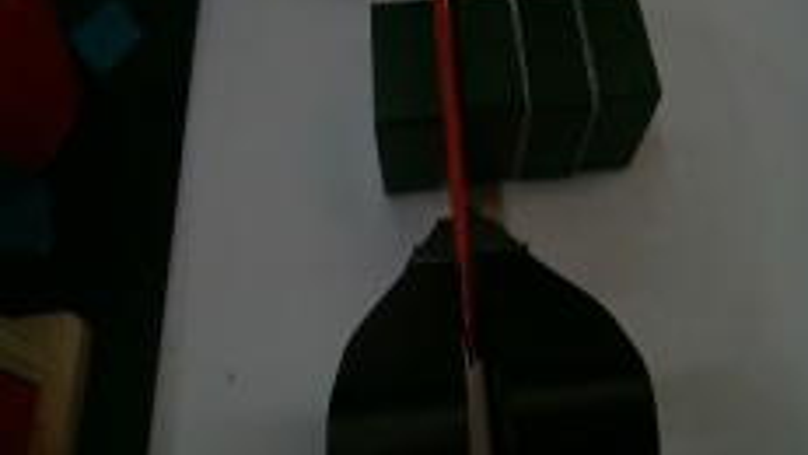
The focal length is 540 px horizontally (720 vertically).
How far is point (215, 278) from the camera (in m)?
0.178
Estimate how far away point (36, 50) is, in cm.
18.5
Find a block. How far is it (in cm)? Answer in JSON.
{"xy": [554, 68], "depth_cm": 16.2}
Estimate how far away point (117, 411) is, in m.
0.163
